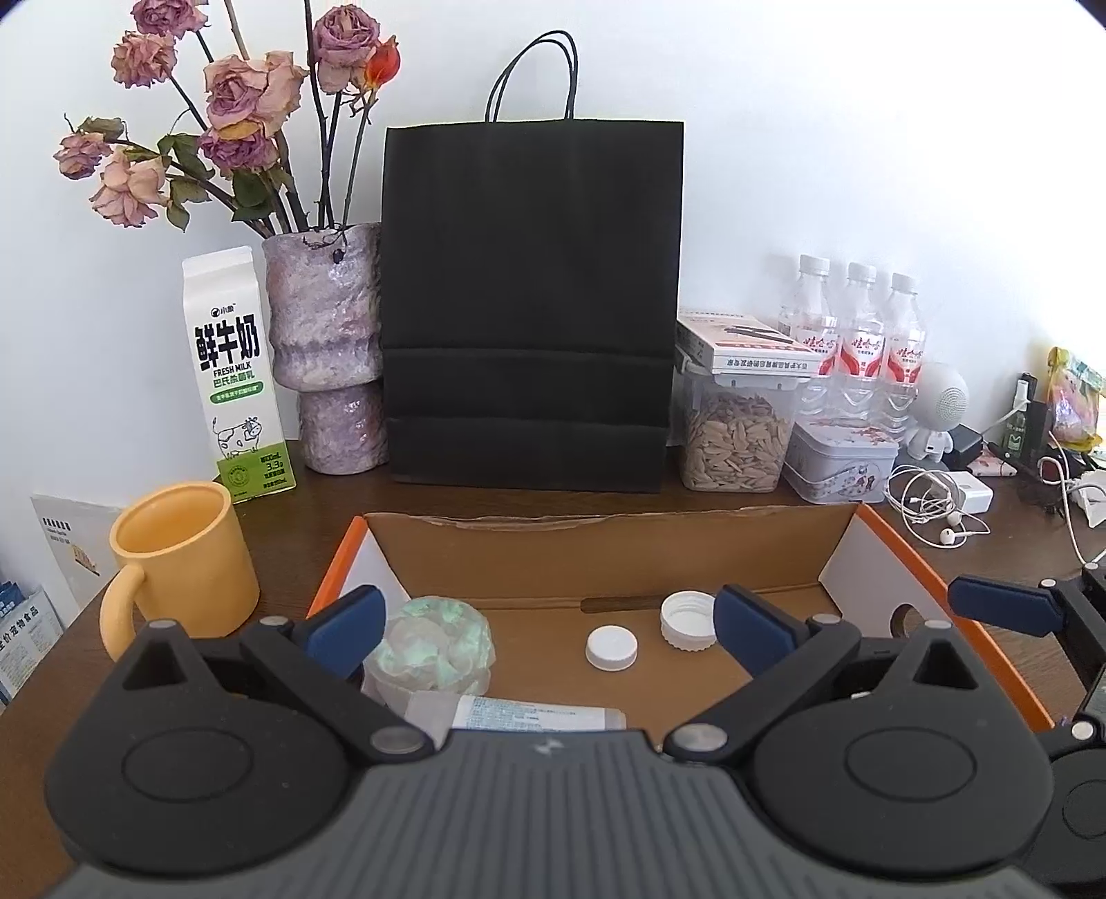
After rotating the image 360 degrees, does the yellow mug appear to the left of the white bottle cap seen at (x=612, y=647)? yes
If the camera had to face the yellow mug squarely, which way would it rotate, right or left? left
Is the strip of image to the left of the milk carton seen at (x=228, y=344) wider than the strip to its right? no
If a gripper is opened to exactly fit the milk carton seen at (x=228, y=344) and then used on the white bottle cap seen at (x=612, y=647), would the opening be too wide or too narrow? too wide
